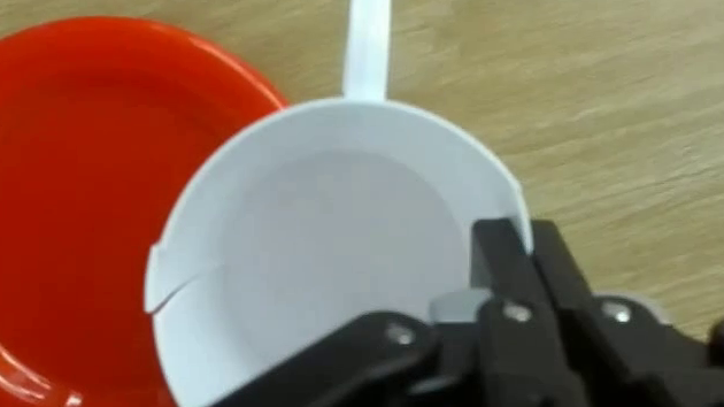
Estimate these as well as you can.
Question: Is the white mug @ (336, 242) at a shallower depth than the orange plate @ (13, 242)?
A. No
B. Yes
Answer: B

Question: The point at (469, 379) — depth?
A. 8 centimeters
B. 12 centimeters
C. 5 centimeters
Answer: B

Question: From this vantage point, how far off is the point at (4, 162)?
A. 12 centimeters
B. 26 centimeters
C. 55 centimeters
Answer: B

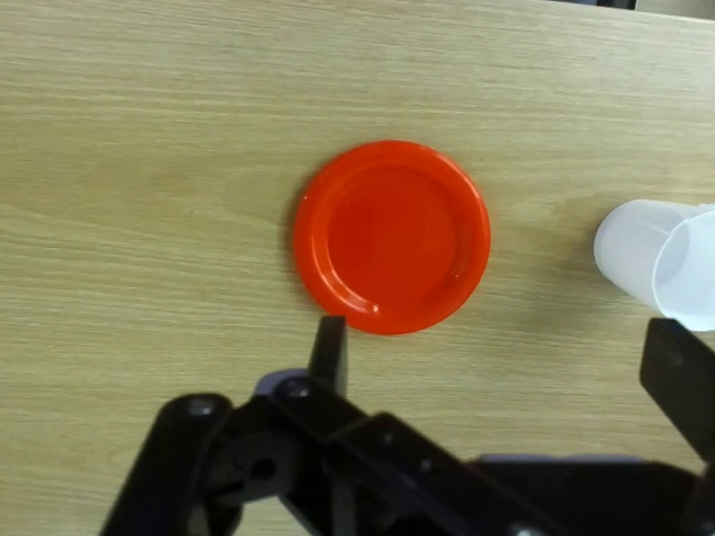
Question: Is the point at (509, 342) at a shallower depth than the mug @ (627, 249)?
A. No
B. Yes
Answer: A

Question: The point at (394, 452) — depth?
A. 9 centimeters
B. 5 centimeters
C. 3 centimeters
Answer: A

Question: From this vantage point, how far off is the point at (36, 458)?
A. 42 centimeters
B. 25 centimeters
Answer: A

